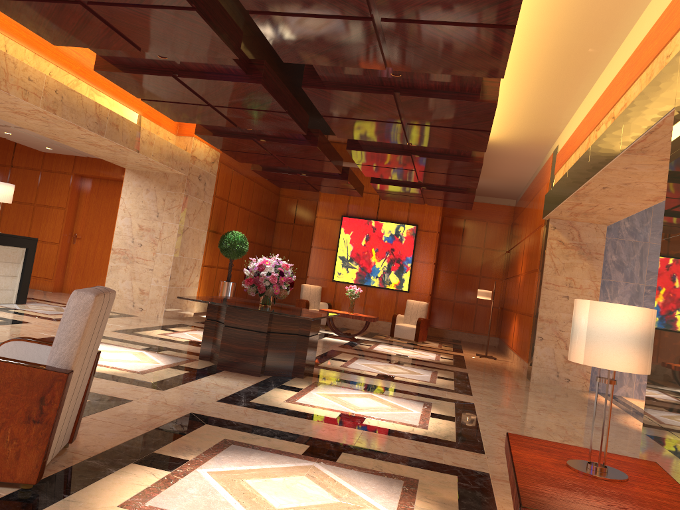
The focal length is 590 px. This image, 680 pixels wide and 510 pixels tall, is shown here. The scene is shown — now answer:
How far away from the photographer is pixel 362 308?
15048 mm

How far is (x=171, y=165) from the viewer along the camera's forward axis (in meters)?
10.6

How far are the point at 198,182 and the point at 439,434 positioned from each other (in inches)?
317

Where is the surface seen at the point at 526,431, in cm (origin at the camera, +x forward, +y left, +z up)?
(577, -183, -196)

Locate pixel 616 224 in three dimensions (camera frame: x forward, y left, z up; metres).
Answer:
(9.84, -4.63, 0.11)

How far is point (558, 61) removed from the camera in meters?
7.09

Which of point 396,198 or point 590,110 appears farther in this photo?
point 396,198

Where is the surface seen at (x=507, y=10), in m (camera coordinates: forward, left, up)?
(4.22, -1.20, 1.59)

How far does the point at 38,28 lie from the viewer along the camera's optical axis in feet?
19.7

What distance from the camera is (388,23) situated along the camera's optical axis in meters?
4.72

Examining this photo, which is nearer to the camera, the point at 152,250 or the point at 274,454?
the point at 274,454

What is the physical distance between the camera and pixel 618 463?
9.14 ft

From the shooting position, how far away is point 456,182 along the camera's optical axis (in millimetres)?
10823

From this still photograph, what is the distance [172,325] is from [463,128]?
598cm

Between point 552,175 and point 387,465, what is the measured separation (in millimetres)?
7566

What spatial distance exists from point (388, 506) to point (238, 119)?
6412mm

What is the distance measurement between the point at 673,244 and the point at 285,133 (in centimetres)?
658

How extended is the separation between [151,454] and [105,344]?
4086mm

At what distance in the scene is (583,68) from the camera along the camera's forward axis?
7.20 metres

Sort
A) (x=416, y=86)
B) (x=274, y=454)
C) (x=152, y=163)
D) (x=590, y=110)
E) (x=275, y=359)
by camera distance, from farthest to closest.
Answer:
(x=152, y=163)
(x=590, y=110)
(x=275, y=359)
(x=416, y=86)
(x=274, y=454)

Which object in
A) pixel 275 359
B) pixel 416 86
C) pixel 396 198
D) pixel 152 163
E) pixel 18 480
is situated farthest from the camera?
pixel 396 198

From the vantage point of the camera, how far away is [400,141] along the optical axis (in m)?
8.44

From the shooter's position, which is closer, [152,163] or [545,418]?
[545,418]
